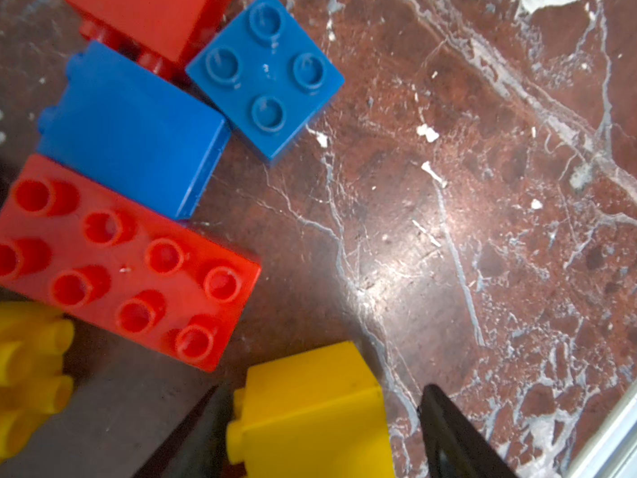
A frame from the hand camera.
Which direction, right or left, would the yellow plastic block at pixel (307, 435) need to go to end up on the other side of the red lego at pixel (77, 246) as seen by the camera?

left

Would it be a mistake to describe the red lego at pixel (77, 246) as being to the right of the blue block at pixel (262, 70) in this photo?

yes

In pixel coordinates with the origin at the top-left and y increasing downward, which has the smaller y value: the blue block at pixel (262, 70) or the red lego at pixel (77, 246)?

the blue block

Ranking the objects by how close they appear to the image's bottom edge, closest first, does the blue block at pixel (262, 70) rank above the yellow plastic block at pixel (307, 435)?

no

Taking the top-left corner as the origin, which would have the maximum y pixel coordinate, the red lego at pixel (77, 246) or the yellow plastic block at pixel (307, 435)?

the yellow plastic block

